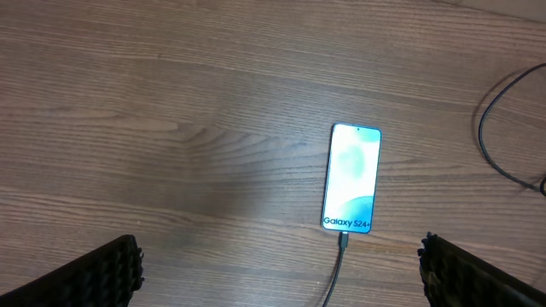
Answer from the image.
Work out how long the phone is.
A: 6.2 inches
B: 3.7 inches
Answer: A
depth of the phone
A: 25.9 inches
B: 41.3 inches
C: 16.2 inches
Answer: C
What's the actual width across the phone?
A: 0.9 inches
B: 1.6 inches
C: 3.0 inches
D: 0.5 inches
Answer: C
